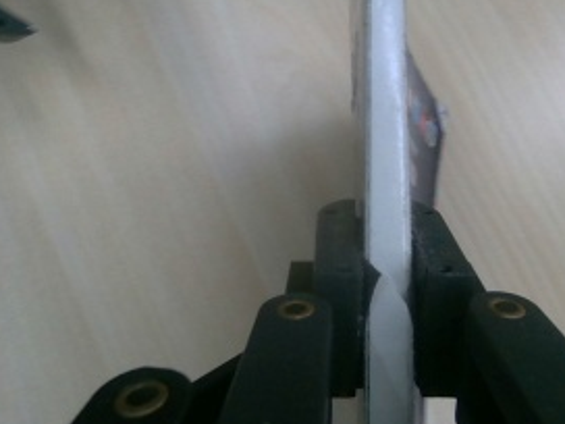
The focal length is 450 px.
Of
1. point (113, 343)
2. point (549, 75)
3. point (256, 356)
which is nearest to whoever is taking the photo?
point (256, 356)

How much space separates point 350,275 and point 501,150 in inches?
9.47

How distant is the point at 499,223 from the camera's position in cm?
26.5

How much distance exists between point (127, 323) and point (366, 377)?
0.171 meters

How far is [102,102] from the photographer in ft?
0.789

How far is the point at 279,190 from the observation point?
0.247 metres

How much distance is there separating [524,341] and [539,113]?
0.908 feet

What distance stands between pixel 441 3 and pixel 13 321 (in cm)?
30.1

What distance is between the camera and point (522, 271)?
26.2cm

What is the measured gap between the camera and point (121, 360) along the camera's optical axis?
0.220m

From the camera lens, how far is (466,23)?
0.941 ft

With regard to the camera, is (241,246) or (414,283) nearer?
(414,283)

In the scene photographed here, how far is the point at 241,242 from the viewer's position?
239 millimetres

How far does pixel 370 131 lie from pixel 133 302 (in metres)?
0.173

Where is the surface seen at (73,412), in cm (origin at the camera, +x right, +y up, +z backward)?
(-9.3, -9.0, -21.4)

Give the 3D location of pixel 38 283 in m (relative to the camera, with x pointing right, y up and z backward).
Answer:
(-0.111, -0.033, -0.221)

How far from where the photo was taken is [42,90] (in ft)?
0.777

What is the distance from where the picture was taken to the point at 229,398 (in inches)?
2.17

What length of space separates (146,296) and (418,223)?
168mm

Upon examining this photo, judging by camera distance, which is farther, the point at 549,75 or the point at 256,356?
the point at 549,75

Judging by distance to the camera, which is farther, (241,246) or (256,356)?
(241,246)

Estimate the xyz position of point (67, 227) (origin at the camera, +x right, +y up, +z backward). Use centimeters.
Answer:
(-10.2, -0.7, -22.7)

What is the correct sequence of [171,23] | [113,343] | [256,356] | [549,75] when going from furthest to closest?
[549,75] > [171,23] > [113,343] > [256,356]
